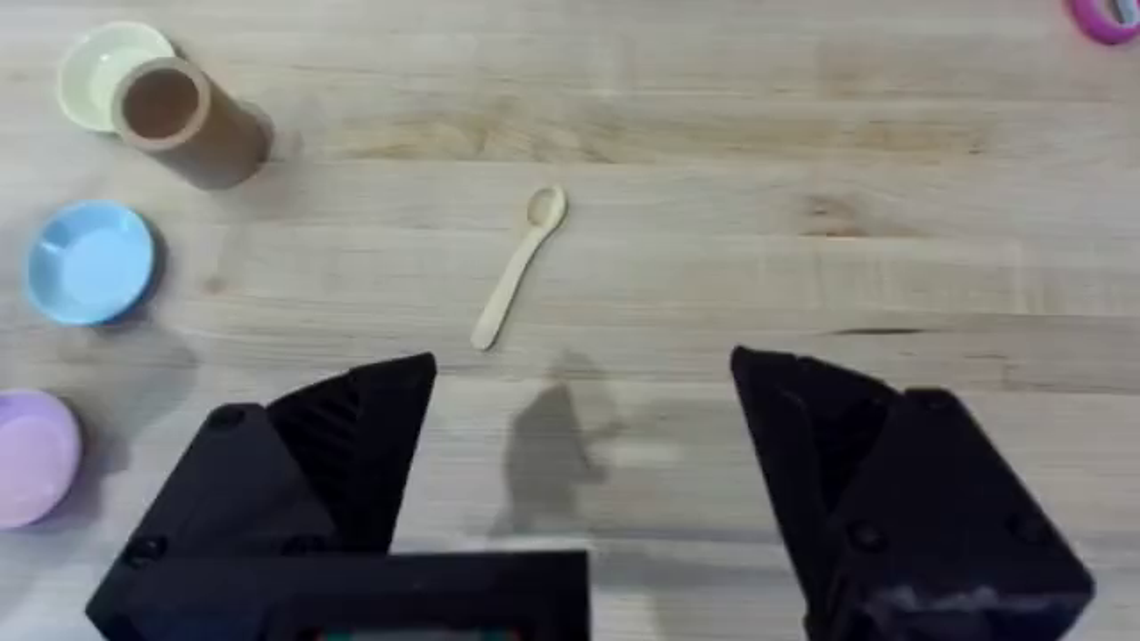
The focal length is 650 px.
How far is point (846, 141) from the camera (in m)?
0.41
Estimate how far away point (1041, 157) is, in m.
0.40
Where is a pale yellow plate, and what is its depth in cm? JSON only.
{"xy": [98, 70], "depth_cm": 43.3}
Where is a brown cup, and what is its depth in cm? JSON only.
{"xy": [184, 121], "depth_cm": 39.1}
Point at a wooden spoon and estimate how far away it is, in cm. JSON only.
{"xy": [519, 266], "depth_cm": 39.4}
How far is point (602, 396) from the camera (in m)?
0.38
